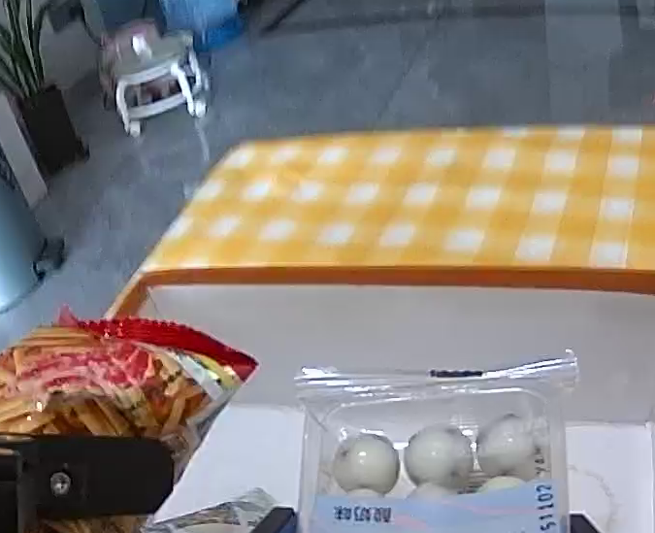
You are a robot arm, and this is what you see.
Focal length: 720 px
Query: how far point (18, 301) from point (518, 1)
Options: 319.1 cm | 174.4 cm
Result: 174.4 cm
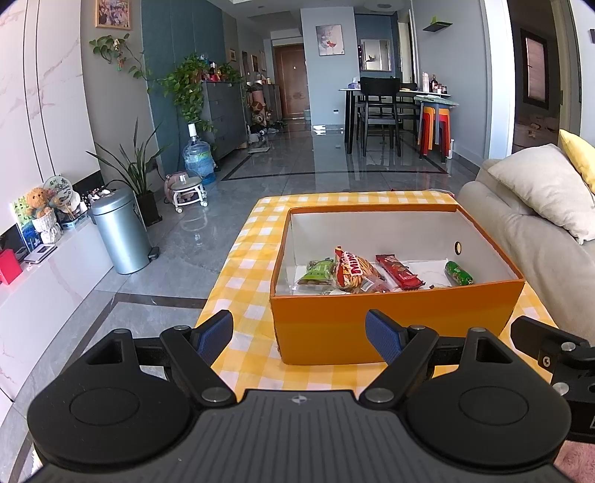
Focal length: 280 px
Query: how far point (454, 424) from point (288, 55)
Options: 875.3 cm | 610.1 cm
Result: 610.1 cm
